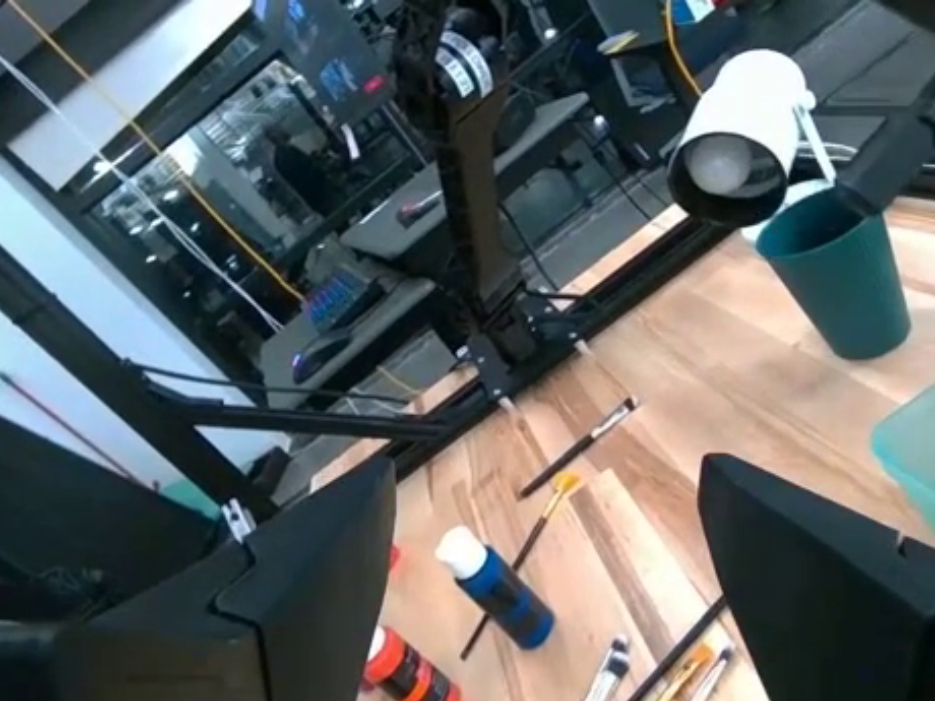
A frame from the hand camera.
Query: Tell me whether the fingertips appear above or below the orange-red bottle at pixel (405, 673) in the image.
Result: above
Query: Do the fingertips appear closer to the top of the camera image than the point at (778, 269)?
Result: no
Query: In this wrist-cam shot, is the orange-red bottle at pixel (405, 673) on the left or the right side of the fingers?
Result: left
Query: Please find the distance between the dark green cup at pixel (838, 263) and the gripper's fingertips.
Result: 38.6 cm
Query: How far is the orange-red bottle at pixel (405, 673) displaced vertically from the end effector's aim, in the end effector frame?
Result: down: 29.0 cm
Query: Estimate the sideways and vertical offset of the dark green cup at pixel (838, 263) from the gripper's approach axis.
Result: right: 21.0 cm, down: 3.1 cm
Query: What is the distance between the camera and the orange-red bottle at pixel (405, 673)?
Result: 43.5 cm
